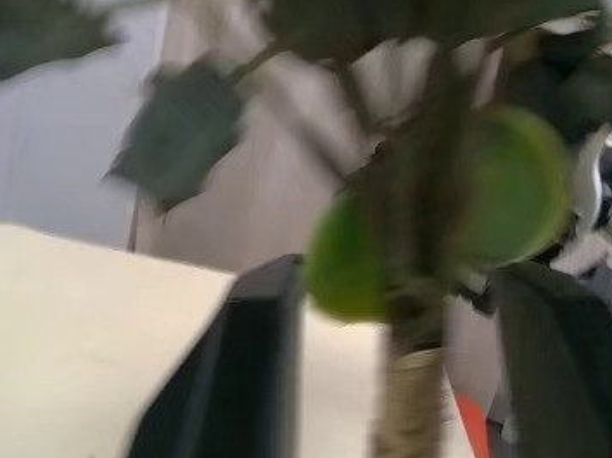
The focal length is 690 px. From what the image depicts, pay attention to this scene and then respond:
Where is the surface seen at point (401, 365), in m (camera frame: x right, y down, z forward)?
(0.014, 0.019, 0.096)

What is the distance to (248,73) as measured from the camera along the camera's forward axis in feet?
0.323

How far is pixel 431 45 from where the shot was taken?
0.082 metres

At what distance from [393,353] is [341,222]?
0.020m

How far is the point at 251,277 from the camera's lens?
0.318 ft

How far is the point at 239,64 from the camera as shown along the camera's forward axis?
0.330ft

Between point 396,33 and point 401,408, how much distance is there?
0.171 ft

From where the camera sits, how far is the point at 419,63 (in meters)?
0.082

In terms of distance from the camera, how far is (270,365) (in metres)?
0.073

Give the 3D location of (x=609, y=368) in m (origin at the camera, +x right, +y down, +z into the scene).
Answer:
(0.032, 0.015, 0.071)

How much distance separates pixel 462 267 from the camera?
9.2 centimetres

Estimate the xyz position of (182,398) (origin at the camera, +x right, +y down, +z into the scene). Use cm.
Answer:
(-1.3, 1.7, 7.0)

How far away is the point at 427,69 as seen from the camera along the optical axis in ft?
0.271

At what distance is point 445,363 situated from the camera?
0.312ft
